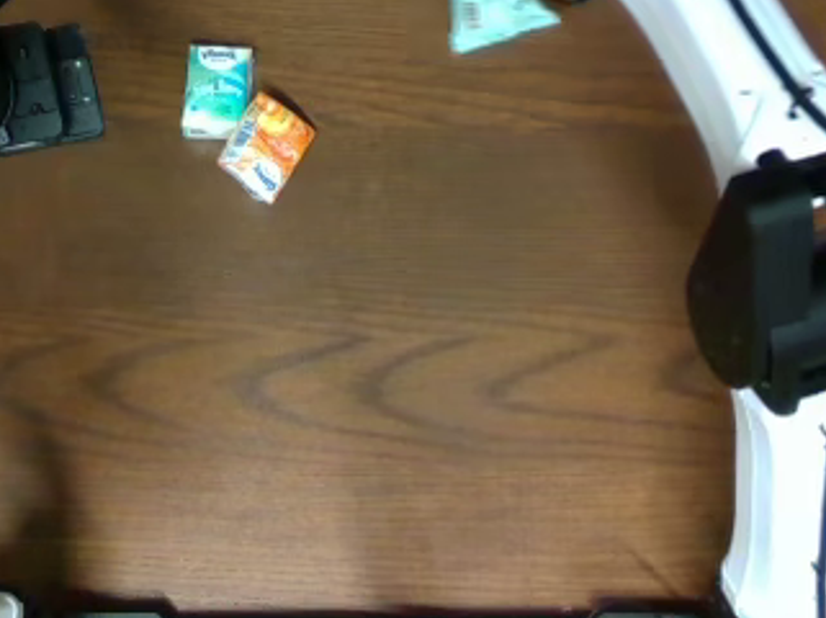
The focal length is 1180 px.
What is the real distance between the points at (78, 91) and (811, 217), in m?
0.387
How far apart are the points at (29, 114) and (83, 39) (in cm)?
5.9
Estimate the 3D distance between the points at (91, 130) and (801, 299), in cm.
37.9
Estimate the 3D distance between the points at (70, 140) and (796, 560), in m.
0.457
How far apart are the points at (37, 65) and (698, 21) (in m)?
0.345
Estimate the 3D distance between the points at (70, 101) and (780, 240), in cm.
38.0
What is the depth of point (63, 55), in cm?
66.8
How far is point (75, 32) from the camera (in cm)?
67.0
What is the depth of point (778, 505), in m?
0.611
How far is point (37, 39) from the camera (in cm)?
64.1
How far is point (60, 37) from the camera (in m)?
0.669
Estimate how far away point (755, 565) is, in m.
0.661
